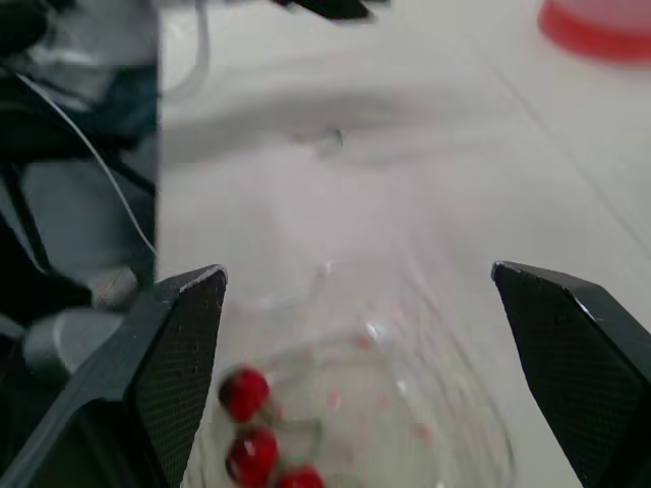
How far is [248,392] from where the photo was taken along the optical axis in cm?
24.9

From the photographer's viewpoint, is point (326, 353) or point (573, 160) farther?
point (573, 160)

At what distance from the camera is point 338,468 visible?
24.9 centimetres

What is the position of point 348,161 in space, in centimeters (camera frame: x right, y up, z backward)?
(2.2, 8.9, -41.8)

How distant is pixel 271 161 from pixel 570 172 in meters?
0.31

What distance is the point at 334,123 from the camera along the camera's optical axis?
0.46 metres

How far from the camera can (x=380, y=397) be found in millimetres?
274

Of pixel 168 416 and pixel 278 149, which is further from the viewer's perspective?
pixel 278 149

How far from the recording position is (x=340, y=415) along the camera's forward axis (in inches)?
10.59

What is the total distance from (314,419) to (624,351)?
0.24m

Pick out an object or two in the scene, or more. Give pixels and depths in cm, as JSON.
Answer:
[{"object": "cherries", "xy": [252, 458], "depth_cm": 23.6}]

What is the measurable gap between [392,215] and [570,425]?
1.011 ft

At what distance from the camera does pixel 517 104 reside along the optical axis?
1.560ft

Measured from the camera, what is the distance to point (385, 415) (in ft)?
0.88

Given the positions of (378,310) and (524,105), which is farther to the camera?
(524,105)

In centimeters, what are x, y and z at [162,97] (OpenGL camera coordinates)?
(-21.3, 19.2, -50.9)

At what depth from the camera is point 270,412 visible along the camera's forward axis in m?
0.27

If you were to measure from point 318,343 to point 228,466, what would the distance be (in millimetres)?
102
